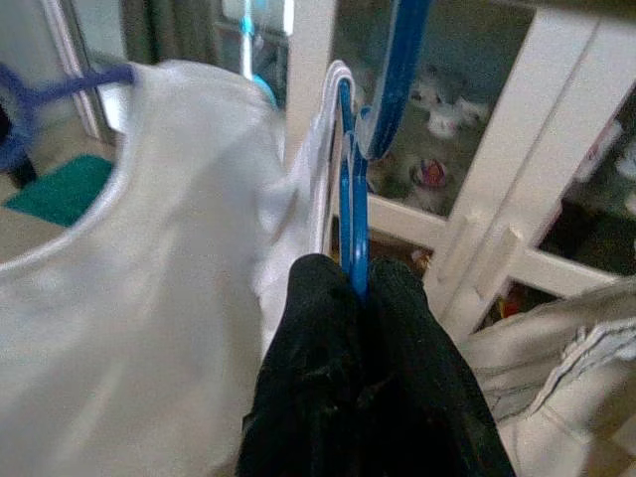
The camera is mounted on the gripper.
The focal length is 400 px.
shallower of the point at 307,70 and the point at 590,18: The point at 590,18
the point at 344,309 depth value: 7.2cm
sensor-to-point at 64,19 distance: 138.0cm
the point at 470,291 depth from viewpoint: 67.4cm
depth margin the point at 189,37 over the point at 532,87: 44.0cm
